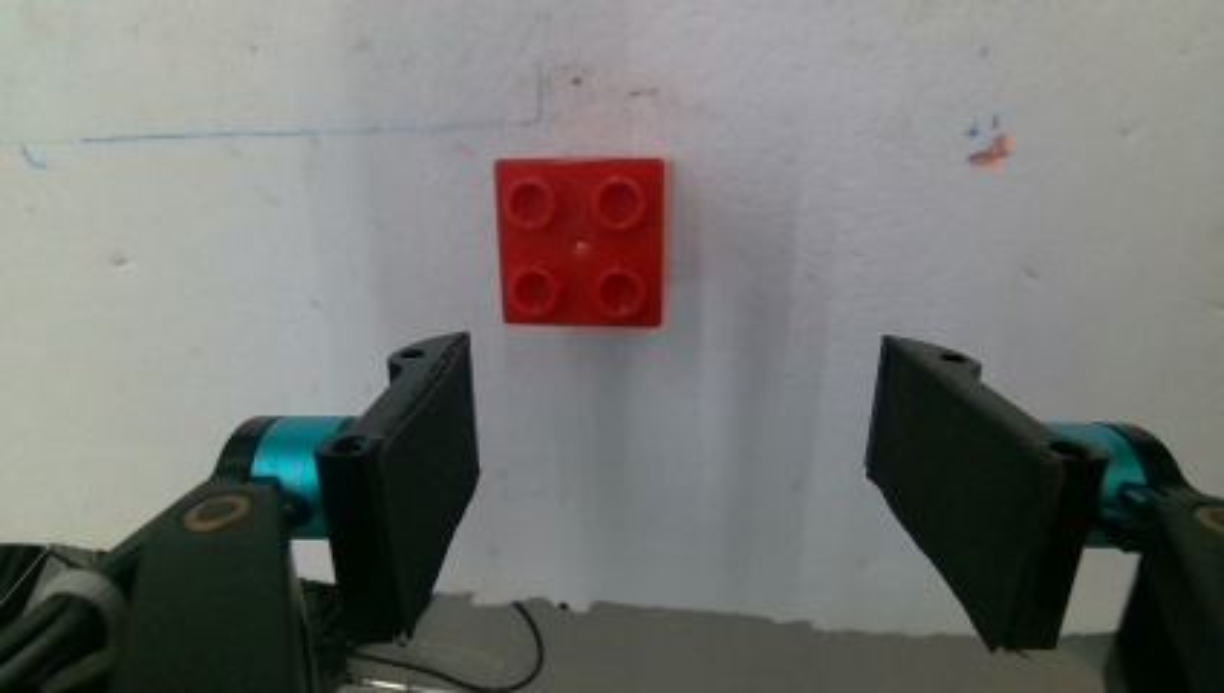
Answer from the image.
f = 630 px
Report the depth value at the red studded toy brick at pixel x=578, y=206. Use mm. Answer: Its depth is about 114 millimetres.
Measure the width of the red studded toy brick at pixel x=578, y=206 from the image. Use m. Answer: 0.030 metres wide.
